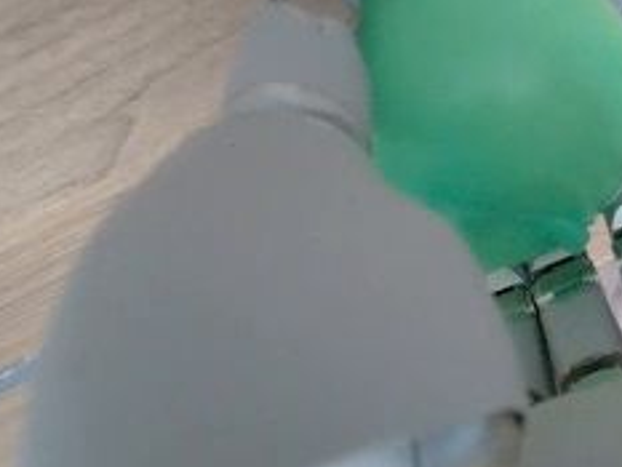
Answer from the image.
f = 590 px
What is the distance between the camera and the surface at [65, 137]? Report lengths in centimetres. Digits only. 17.5
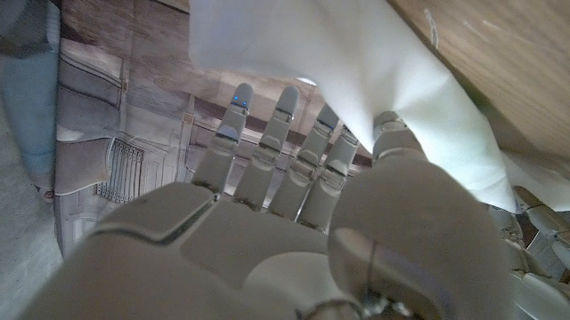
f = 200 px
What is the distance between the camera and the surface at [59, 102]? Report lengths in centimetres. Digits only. 48.3
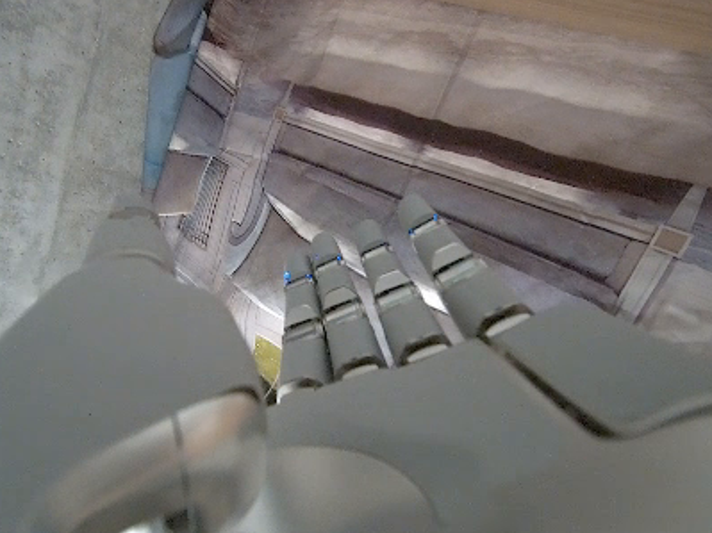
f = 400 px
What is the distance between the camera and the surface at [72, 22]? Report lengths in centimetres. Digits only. 70.7
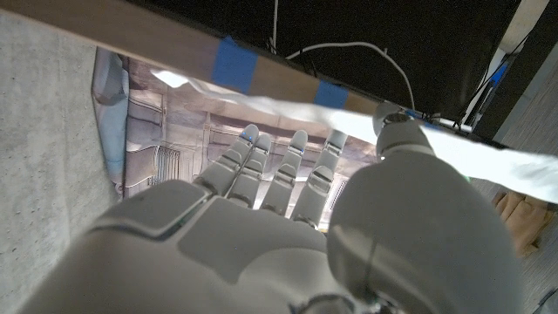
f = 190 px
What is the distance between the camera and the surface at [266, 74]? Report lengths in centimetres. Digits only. 12.3
